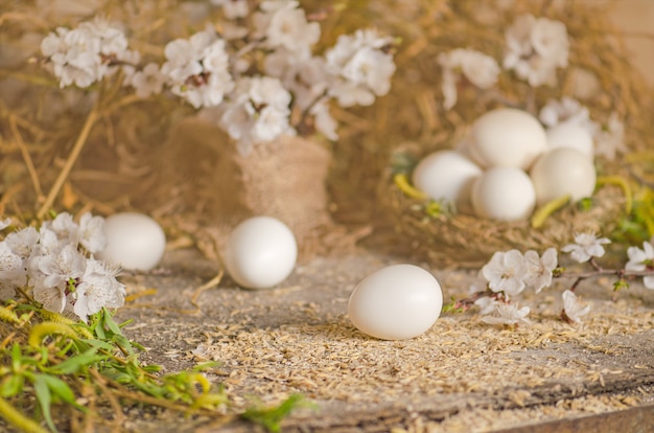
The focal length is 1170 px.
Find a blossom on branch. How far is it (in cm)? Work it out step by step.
Location: (87, 52)
Edge pixels: (43, 54), (136, 51)
Size in pixels = sqrt((136 - 43)**2 + (54 - 51)**2) = 93 px
Actual size ~ 6.5 cm
Depth = focal length * actual size / size in pixels = 1170 * 6.5 / 93 = 81.8 cm
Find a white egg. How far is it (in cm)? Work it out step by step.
Location: (396, 302)
Edge pixels: (348, 313), (442, 292)
Size in pixels = sqrt((442 - 348)**2 + (313 - 292)**2) = 96 px
Actual size ~ 5.8 cm
Depth = focal length * actual size / size in pixels = 1170 * 5.8 / 96 = 70.7 cm
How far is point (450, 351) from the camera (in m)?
0.701
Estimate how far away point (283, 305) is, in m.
0.797
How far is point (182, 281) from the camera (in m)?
0.851
